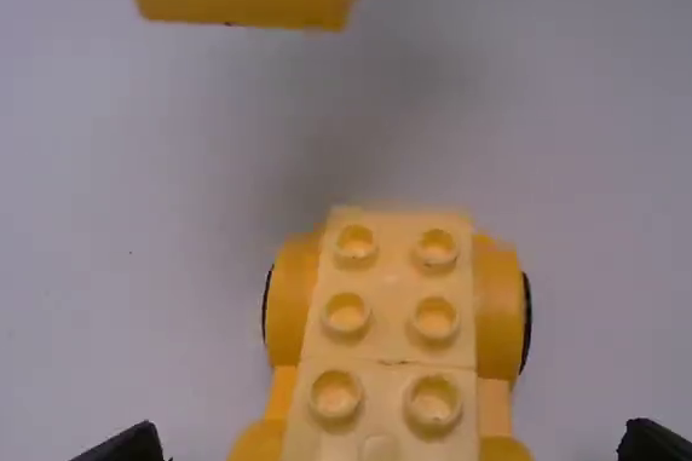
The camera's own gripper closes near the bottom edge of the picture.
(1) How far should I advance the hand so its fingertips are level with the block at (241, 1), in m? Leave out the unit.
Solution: 0.014
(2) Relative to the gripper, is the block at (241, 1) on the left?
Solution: yes
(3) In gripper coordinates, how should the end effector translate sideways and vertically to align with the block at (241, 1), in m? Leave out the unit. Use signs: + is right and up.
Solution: [-0.024, 0.079]
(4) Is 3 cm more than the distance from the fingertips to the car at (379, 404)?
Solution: yes
